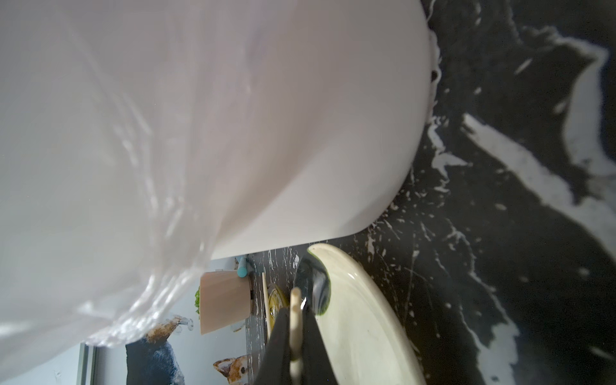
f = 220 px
Question: How far is the disposable chopsticks at 295,300 from me, looking through this camera?
Answer: 0.087 m.

Question: the depth at the point at 475,317?
Answer: 0.077 m.

Question: If I'm looking through this camera, how far away is the point at 298,318?
Answer: 0.079 m.

Question: i need the depth for the point at 339,163
Answer: 0.079 m.

Question: Looking at this photo, what's the depth of the point at 520,187?
Answer: 0.066 m.

Question: Depth to the point at 373,147, please.
Answer: 0.083 m.

